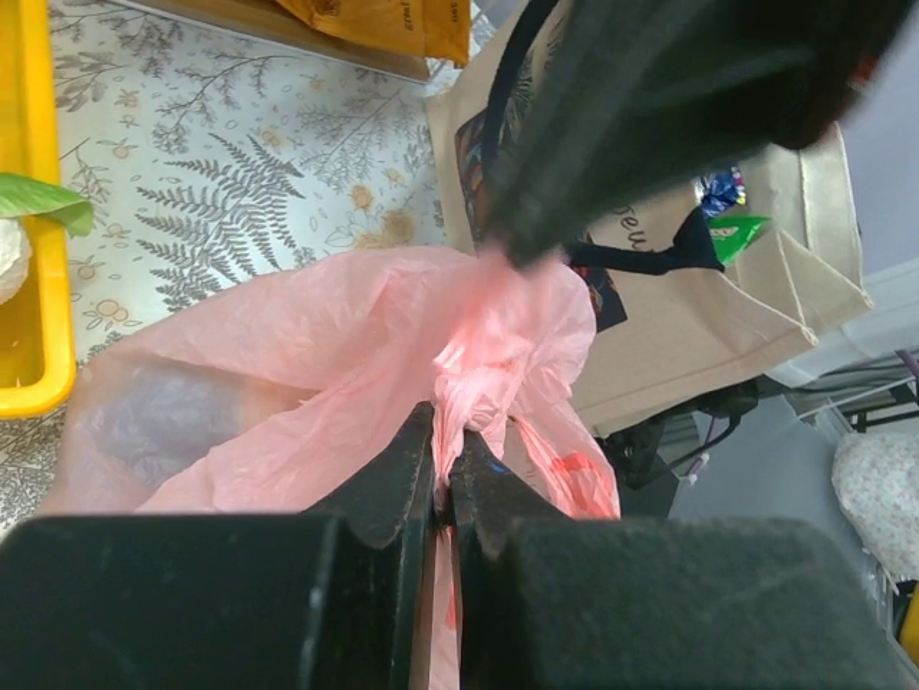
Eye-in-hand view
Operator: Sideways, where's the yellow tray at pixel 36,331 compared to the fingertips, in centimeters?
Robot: Left by 19.4 centimeters.
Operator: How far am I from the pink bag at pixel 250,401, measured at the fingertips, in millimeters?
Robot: 164 millimeters.
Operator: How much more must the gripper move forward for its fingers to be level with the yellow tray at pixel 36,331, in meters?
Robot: 0.092 meters.
